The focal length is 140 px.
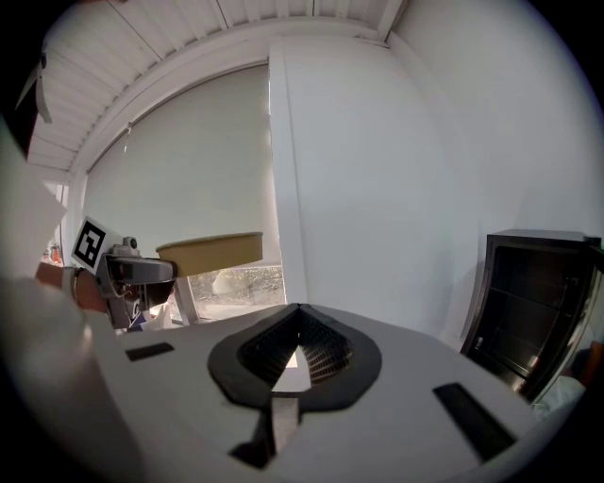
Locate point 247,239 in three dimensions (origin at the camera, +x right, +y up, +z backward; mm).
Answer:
(-87, 0, -221)

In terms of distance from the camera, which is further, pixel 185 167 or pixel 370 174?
pixel 185 167

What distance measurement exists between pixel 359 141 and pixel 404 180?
0.290m

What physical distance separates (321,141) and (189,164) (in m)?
0.916

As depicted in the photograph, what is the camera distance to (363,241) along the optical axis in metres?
0.593

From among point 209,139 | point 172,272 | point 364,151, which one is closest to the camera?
point 172,272

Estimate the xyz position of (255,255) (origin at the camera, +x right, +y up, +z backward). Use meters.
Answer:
(-0.078, -0.027, -0.233)

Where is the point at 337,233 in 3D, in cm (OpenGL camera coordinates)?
(15.1, 2.3, -59.1)

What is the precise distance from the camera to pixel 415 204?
580 millimetres

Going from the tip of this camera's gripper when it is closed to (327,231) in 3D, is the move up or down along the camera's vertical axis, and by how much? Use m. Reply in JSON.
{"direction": "up", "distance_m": 0.084}

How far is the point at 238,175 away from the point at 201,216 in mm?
355

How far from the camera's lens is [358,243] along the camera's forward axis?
59.3 cm

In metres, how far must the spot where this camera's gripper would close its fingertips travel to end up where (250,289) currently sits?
1.001

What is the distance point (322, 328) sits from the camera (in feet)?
0.255

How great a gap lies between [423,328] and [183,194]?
70.17 inches

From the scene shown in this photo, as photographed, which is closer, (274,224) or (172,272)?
(172,272)

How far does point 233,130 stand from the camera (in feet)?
2.525

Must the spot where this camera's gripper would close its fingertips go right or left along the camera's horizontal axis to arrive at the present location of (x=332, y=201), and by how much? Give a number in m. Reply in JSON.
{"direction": "right", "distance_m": 0.138}

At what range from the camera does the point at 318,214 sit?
0.587 meters

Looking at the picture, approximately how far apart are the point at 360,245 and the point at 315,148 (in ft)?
1.567

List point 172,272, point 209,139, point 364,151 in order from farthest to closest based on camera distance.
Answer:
point 209,139
point 364,151
point 172,272

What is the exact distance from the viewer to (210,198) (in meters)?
0.798

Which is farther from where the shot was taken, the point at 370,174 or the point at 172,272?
the point at 370,174

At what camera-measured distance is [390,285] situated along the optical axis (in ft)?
1.978

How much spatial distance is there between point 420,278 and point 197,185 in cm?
144.2

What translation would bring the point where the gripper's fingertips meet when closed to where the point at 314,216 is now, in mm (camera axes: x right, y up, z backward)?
(62, 147, -481)

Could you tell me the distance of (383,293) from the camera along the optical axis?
1.986ft
